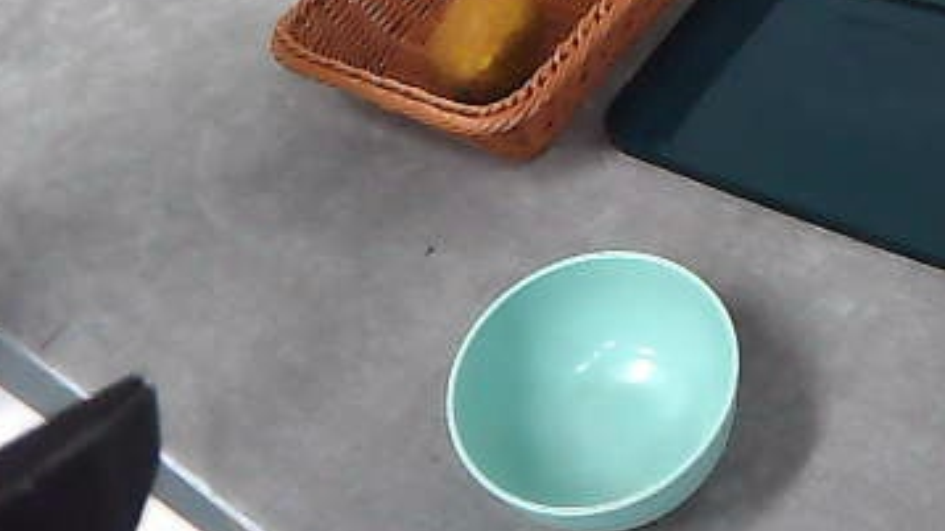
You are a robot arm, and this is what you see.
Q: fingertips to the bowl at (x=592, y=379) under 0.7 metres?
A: Yes.
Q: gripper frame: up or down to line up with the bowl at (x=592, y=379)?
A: Down.
